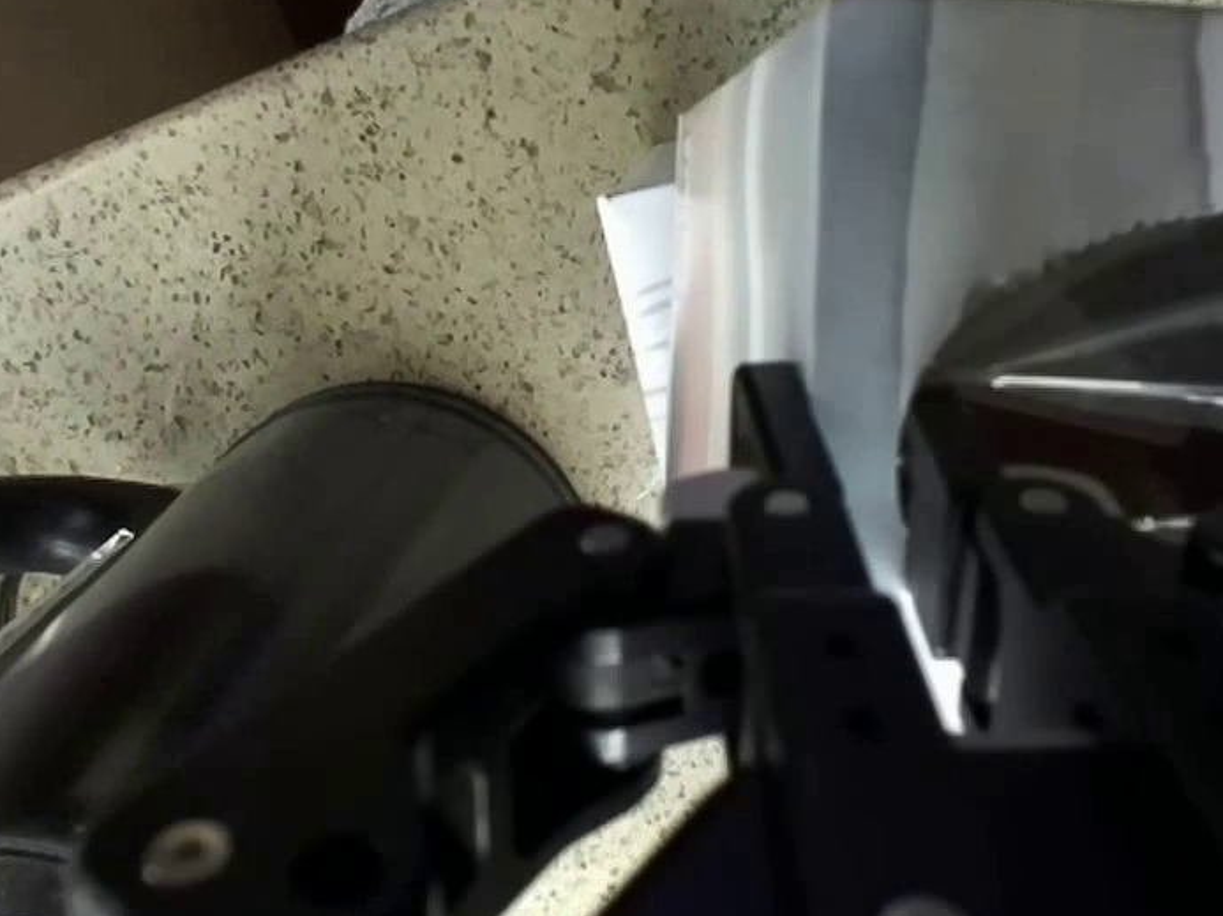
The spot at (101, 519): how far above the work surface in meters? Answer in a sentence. The spot at (101, 519) is 0.059 metres above the work surface.
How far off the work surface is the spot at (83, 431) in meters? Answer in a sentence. Relative to the work surface, the height of the spot at (83, 431) is 0.000 metres.
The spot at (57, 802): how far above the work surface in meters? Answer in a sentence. Relative to the work surface, the height of the spot at (57, 802) is 0.228 metres.
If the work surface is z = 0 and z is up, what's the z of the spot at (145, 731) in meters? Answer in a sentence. The spot at (145, 731) is 0.202 metres above the work surface.
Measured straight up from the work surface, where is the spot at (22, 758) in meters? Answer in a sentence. Relative to the work surface, the height of the spot at (22, 758) is 0.218 metres.
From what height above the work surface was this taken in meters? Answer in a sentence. The camera is 0.430 metres above the work surface.
